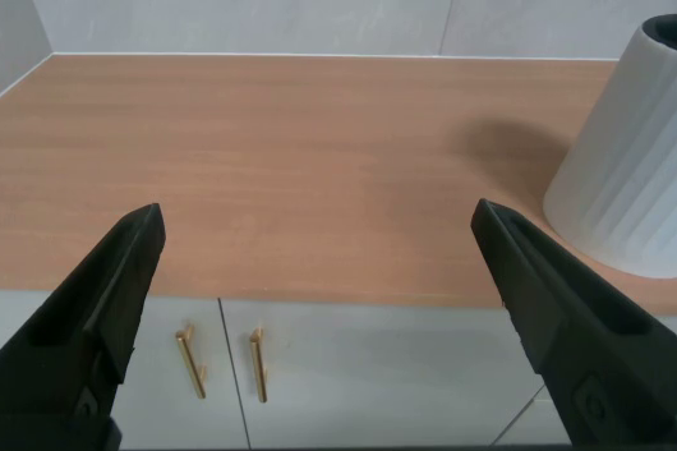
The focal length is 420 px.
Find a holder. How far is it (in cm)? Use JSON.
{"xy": [636, 166], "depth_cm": 36.9}
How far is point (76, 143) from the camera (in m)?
0.608
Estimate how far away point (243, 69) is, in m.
0.823
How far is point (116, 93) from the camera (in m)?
0.735
